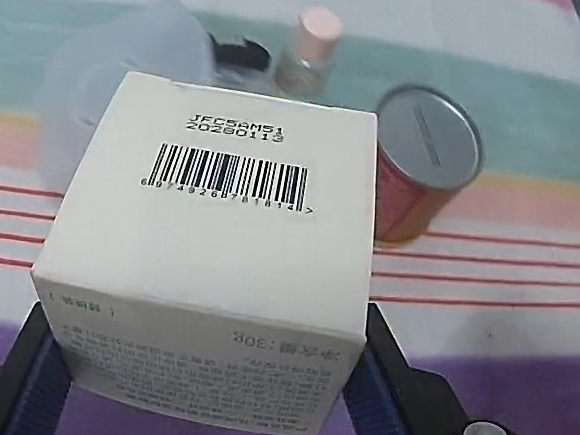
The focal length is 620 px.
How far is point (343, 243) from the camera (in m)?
0.091
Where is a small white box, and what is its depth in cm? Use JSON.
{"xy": [202, 274], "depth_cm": 8.8}
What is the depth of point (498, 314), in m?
0.280
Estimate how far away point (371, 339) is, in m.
0.096
